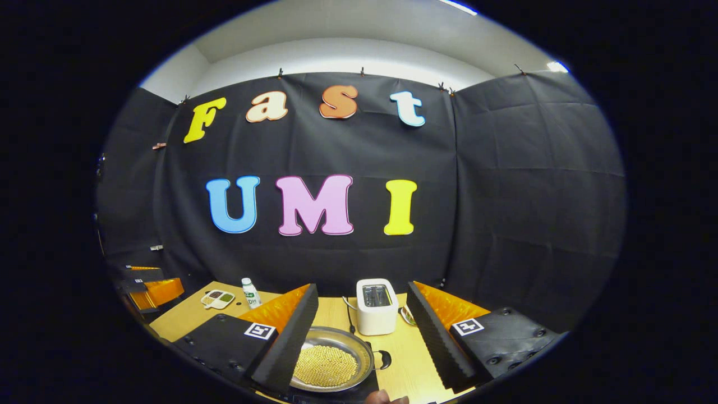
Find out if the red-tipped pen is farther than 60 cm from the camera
I can't spot any red-tipped pen.
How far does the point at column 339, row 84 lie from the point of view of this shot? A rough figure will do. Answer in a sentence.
The point at column 339, row 84 sits about 89 cm away.
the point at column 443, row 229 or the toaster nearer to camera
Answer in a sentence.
The closer one is the toaster.
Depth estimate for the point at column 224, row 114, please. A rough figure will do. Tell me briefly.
70 cm from the camera.
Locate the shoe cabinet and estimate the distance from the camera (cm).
I can't tell, because I don't see any shoe cabinet.
